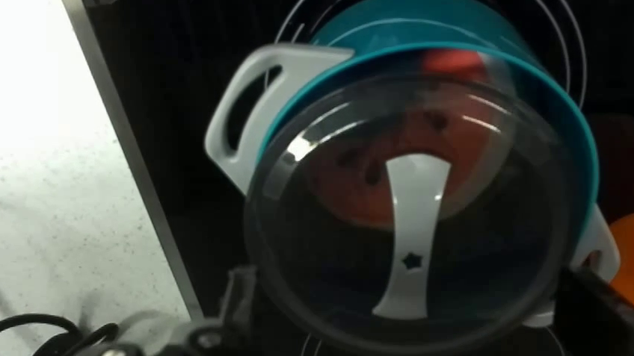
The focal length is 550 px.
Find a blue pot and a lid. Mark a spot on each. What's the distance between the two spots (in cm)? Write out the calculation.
Blue pot: pixel (417, 16), depth ≈ 17.5 cm
Lid: pixel (413, 236), depth ≈ 17.0 cm
Difference across the image ≈ 7.0 cm
Depth difference = 17.5 - 17.0 = 0.5 cm
Total distance = √(difference across the image² + depth difference²) = √(7.0² + 0.5²) = 7.0 cm
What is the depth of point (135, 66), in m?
0.257
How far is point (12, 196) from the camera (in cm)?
31.6
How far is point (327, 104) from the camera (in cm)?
15.6
